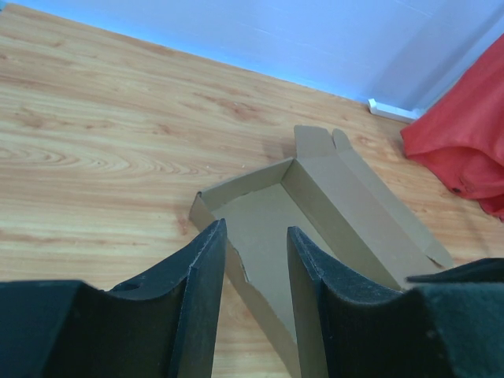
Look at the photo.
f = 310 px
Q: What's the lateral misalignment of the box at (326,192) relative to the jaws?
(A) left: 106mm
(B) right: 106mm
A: B
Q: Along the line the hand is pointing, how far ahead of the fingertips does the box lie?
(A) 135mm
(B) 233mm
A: B
